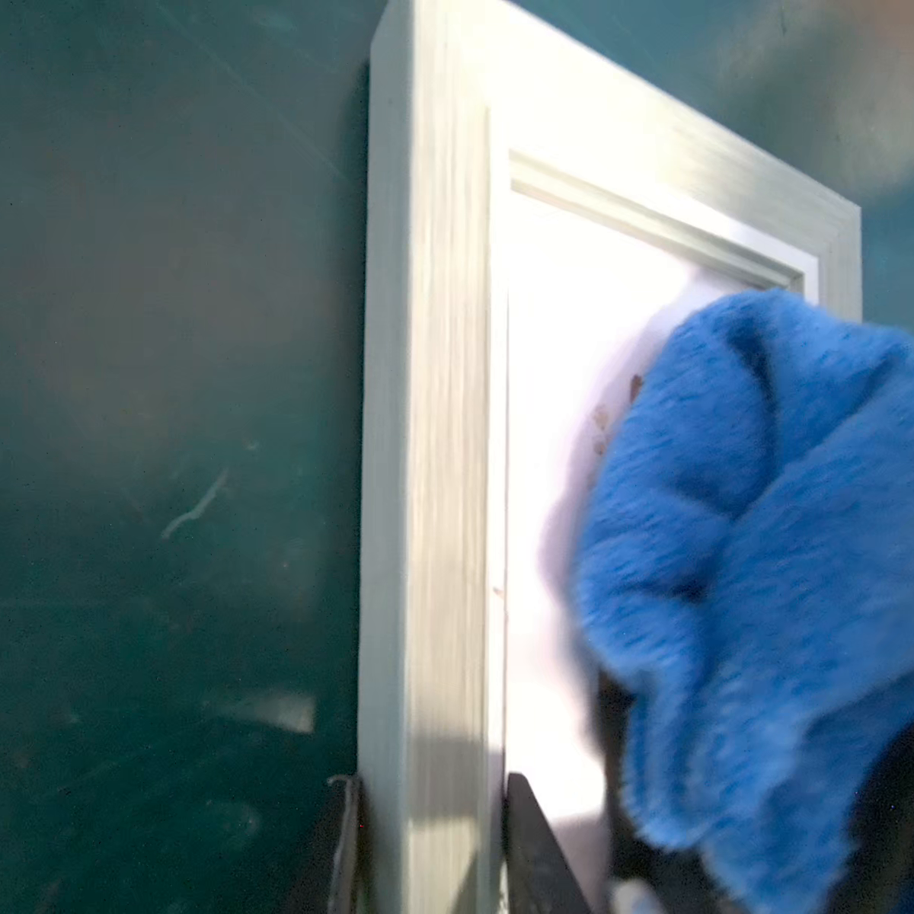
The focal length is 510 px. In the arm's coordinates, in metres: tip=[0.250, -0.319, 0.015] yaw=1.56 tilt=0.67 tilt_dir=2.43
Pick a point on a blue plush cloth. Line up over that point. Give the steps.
Blue plush cloth: at (789, 569)
Going straight down, the gripper lands at: (431, 762)
Error right in the image ≈ 0.048 m
Error up in the image ≈ 0.035 m
Image right, in the arm's axes = (cos(yaw), sin(yaw)) = (cos(1.56), sin(1.56)) = (0.011, 1.000)
Image up, in the arm's axes = (-sin(yaw), cos(yaw)) = (-1.000, 0.011)
Move = error right × image right + error up × image up = 0.048 × (0.011, 1.000) + 0.035 × (-1.000, 0.011) = (-0.034, 0.048) m
New position = tip + move = (0.250, -0.319) + (-0.034, 0.048) = (0.216, -0.271) m
Distance to move = √((-0.034)² + 0.048²) = 0.059 m
Lined up before moving (within 0.02 m)? 0.059 ≥ 0.02, so no
